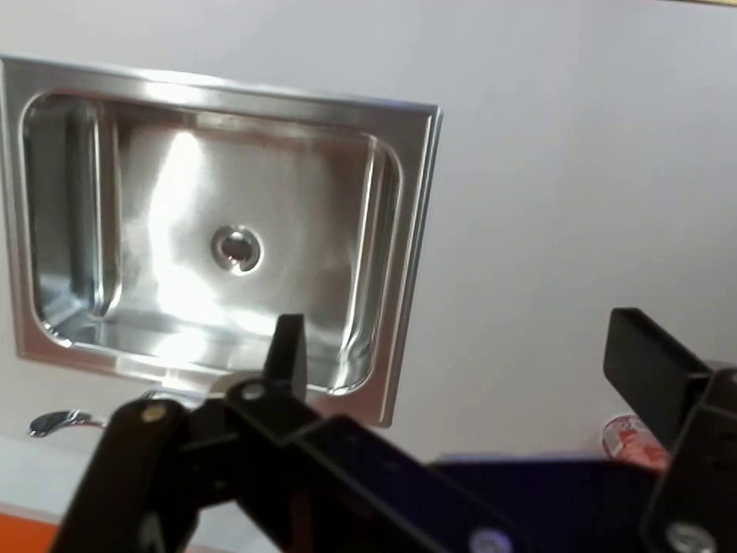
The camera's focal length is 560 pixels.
From where the picture was taken, the spot at (427, 385) is about 64.3 cm away.
In camera coordinates, the spot at (553, 451) has a depth of 65.1 cm.
Looking at the spot at (405, 205) and the spot at (627, 398), the one further back is the spot at (405, 205).
The spot at (567, 161) appears at a camera distance of 54.9 cm.
Measured in 3D, the distance from the spot at (683, 154) to the spot at (405, 205) is 26.1 cm.
